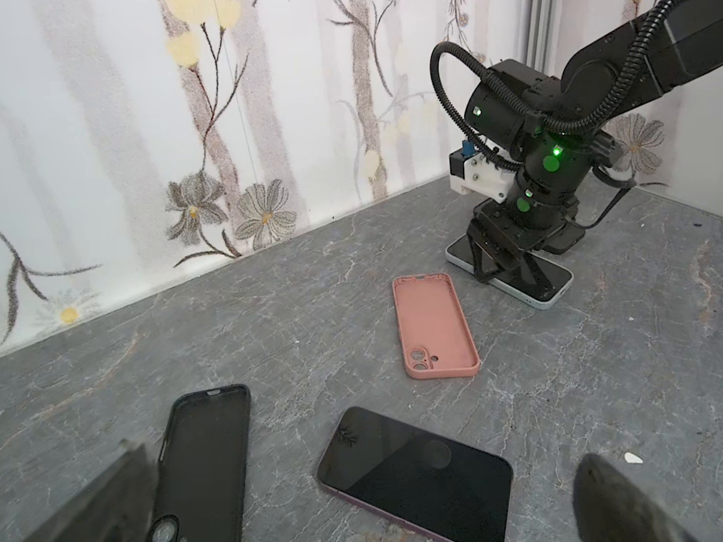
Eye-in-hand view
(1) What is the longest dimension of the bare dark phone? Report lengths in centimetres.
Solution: Approx. 15 cm.
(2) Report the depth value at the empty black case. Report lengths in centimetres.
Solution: Approx. 36 cm.
